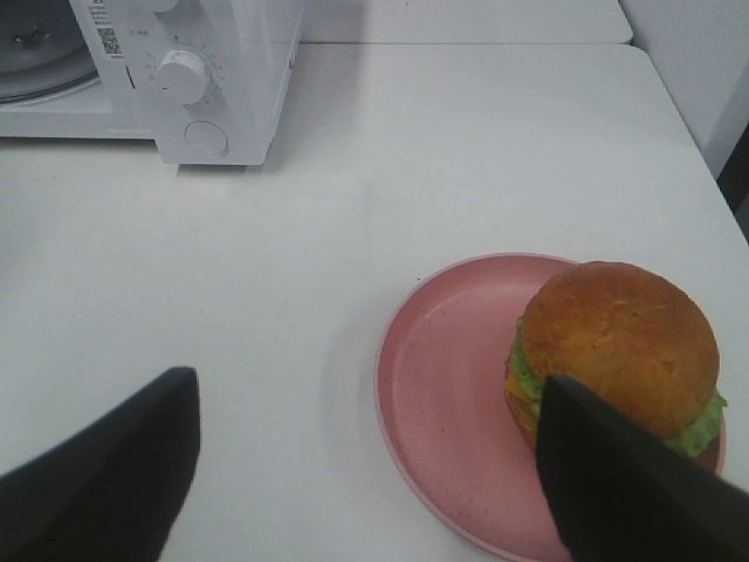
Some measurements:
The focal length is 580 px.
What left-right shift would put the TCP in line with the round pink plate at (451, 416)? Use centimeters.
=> 5.2 cm right
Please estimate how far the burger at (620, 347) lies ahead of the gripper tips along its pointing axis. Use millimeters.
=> 155 mm
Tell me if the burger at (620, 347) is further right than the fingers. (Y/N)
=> Y
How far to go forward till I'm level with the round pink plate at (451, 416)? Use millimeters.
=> 209 mm
